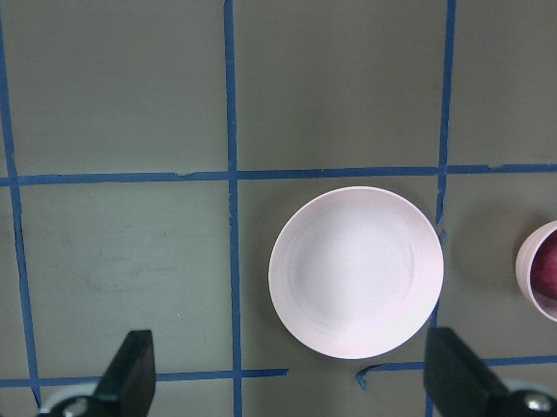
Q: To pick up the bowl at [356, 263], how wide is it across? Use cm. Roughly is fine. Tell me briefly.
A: Roughly 20 cm.
